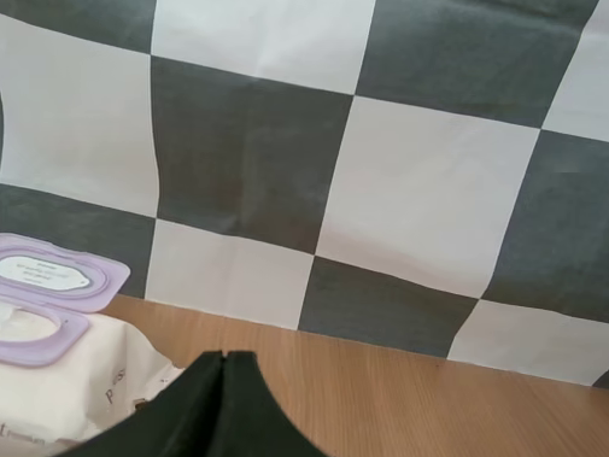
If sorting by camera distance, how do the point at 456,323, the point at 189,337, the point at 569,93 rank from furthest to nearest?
the point at 456,323, the point at 189,337, the point at 569,93

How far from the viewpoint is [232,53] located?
1.151 feet

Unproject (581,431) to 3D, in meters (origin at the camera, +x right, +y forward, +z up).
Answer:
(0.245, 0.417, -0.180)

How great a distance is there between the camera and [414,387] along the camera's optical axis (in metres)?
0.422

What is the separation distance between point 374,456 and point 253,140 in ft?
0.847

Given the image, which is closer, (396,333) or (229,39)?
(229,39)

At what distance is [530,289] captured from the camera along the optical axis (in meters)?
0.434

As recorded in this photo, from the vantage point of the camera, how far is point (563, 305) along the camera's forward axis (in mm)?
440

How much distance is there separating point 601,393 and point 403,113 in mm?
360

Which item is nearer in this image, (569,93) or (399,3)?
(399,3)

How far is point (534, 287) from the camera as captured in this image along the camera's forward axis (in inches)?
17.03

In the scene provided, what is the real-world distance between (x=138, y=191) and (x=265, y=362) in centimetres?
19.7

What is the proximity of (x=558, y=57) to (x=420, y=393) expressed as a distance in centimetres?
29.6

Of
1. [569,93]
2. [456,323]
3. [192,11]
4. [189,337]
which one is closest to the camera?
[192,11]

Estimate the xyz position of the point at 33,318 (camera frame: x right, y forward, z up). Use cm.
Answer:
(-16.4, 27.2, -5.5)

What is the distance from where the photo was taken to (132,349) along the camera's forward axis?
11.64 inches

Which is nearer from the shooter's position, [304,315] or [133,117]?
[133,117]

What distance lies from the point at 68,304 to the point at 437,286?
0.312 m

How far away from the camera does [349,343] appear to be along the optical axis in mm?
470

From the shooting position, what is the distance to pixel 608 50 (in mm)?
363

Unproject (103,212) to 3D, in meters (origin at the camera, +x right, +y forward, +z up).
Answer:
(-0.194, 0.440, 0.015)

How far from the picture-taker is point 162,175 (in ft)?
1.372

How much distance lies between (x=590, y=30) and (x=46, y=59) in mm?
425
